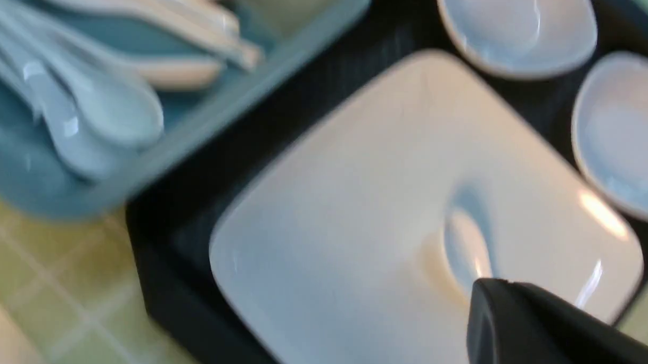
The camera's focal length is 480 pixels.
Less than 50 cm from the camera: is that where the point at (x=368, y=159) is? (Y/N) Y
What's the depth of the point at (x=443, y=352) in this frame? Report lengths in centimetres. 30.8 cm
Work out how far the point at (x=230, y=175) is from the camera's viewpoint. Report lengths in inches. 12.1 in
